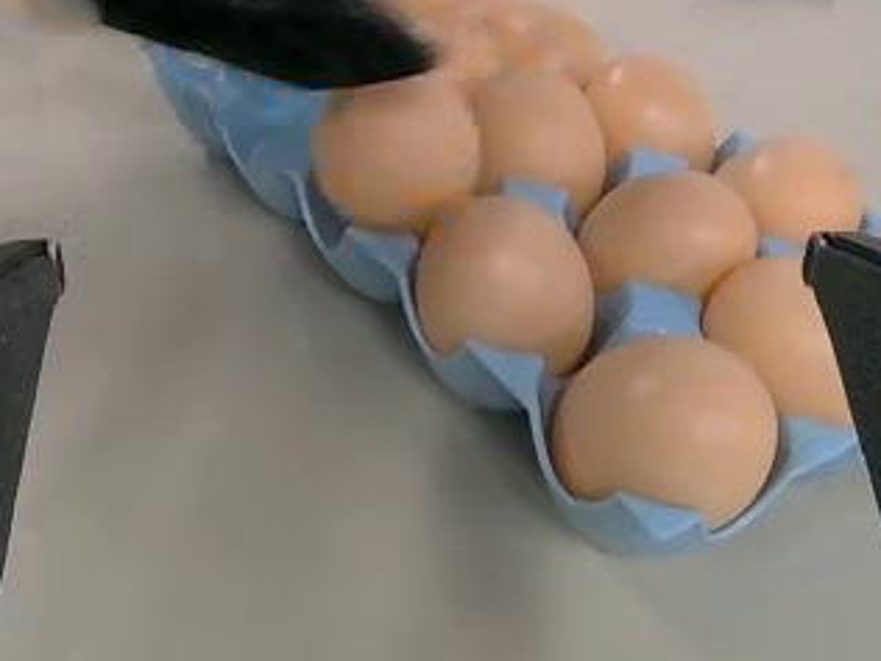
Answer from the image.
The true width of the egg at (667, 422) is 0.045 m.
